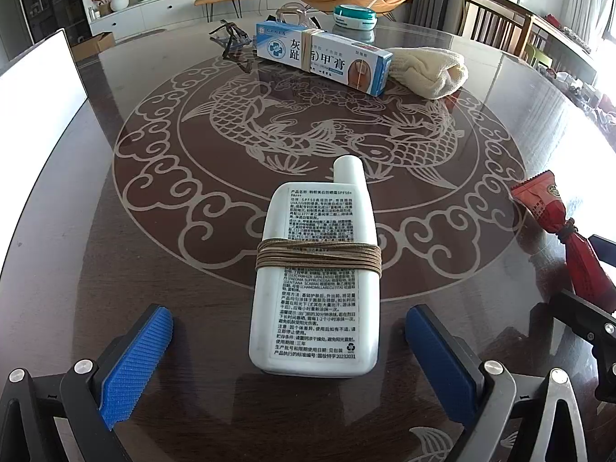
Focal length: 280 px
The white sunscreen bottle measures 50 millimetres across.
